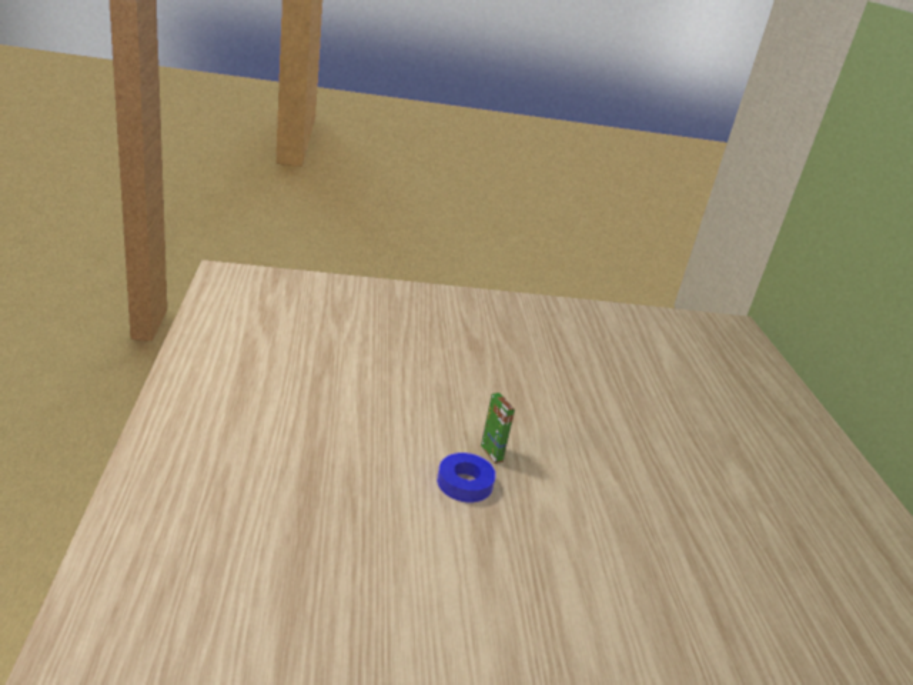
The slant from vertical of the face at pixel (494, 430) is 1°.
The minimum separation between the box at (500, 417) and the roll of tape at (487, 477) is 2.2 cm.
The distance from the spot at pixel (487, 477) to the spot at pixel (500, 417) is 7.4 cm.
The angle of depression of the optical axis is 30°.
